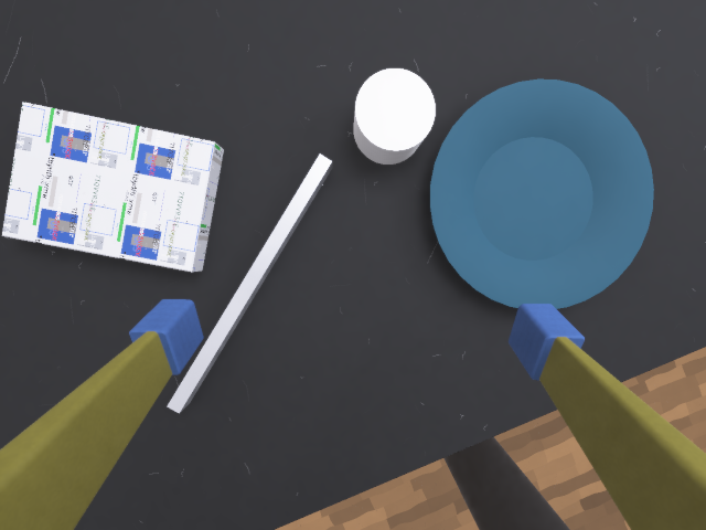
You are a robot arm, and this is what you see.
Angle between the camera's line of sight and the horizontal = 87°
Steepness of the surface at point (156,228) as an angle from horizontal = 0°
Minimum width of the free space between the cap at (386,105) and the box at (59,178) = 8.8 cm
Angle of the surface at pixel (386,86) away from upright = 90°
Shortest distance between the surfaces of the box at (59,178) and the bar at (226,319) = 3.0 cm
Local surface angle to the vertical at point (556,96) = 78°
